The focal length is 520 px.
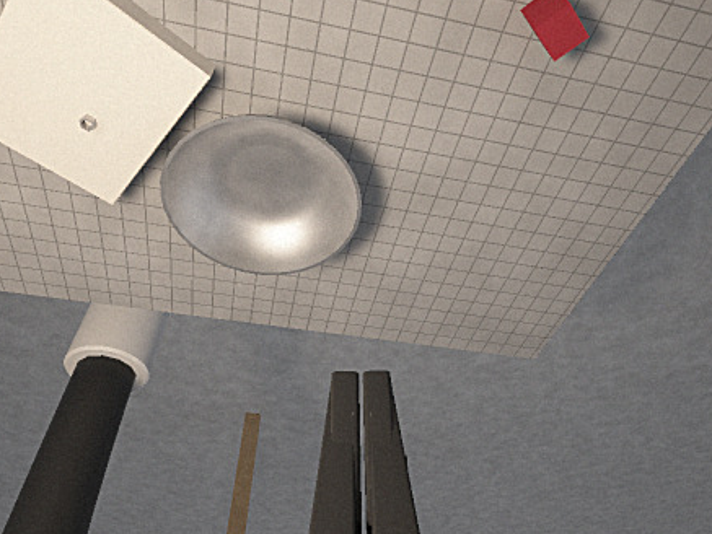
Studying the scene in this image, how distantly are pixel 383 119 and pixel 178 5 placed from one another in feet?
0.519

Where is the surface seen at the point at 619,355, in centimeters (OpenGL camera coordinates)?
(108.4, -36.3, -215.3)

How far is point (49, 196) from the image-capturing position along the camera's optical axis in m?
0.437

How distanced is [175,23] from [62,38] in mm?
69

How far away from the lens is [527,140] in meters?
0.405

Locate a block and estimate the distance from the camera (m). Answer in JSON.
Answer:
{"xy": [554, 23], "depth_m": 0.309}

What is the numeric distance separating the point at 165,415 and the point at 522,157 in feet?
7.865

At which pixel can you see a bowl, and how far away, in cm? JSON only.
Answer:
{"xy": [261, 194], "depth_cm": 43.3}

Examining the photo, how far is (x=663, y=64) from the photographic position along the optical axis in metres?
0.363

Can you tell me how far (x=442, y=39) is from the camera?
0.349 meters

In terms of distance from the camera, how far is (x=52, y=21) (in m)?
0.318

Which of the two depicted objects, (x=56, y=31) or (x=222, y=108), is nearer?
(x=56, y=31)

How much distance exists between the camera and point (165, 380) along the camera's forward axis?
88.10 inches

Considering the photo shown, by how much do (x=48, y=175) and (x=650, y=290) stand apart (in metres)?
1.964

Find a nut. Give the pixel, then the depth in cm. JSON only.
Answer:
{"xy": [85, 126], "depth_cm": 36.5}

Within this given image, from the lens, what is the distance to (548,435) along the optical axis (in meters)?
2.617

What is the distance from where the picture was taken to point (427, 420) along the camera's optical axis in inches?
98.53

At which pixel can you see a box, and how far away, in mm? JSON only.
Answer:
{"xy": [80, 70], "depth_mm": 340}

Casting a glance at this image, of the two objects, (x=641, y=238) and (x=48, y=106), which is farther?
(x=641, y=238)

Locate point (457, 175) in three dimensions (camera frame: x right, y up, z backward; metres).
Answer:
(0.083, 0.076, -0.426)
